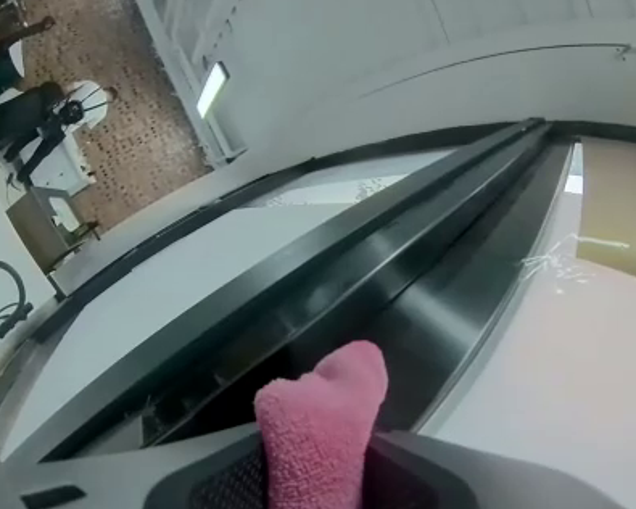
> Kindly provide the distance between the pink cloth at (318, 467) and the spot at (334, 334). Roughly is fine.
About 0.10 metres.
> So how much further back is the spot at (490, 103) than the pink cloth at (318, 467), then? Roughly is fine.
About 0.82 metres.
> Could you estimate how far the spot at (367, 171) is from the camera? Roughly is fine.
About 1.30 metres.
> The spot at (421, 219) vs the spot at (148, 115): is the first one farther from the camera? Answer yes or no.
No.
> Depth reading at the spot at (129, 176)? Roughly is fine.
About 2.85 metres.
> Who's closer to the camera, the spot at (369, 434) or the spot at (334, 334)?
The spot at (369, 434).
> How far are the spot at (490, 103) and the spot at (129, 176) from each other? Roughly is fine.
About 3.83 metres.
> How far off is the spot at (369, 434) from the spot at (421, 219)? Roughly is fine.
About 0.20 metres.
